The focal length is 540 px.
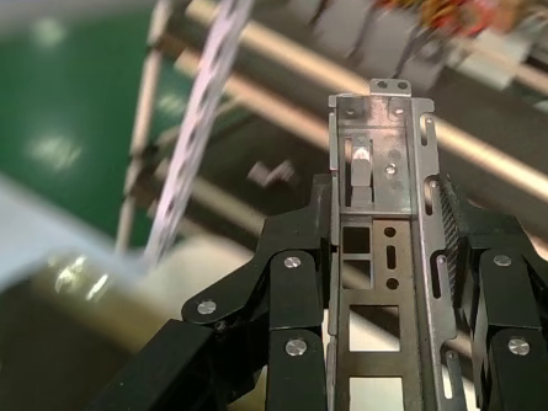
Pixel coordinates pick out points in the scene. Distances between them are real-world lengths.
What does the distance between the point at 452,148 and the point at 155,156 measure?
68.1 centimetres

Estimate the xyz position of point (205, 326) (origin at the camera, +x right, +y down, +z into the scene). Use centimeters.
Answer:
(-1.3, 2.3, 10.6)

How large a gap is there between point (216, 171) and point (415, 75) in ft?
1.838

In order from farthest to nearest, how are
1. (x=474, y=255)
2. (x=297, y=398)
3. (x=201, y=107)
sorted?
(x=201, y=107) > (x=474, y=255) > (x=297, y=398)

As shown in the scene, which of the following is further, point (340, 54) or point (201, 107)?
point (340, 54)

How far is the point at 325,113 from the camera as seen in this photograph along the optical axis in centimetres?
100.1

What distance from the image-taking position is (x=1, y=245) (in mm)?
675

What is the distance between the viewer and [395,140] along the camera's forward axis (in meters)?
0.173

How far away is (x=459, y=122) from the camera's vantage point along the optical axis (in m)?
1.106

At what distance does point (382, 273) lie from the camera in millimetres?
150

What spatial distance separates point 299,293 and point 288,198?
1.316 m

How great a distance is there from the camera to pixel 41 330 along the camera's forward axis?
1.473ft

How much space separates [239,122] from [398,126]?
4.841ft

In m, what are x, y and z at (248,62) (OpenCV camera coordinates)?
(-0.048, -0.282, 1.064)

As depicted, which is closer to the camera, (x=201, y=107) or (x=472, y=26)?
(x=201, y=107)

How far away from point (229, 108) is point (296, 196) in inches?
15.59

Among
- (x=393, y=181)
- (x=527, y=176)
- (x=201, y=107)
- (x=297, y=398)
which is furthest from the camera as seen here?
(x=527, y=176)

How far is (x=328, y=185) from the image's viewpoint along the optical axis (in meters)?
0.157

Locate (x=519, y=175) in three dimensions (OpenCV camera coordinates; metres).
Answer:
(0.441, -0.054, 0.911)

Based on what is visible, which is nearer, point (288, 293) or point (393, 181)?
point (288, 293)

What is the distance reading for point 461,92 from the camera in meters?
1.267

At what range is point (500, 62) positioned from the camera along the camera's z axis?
1.484 m

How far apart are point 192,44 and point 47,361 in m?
0.757
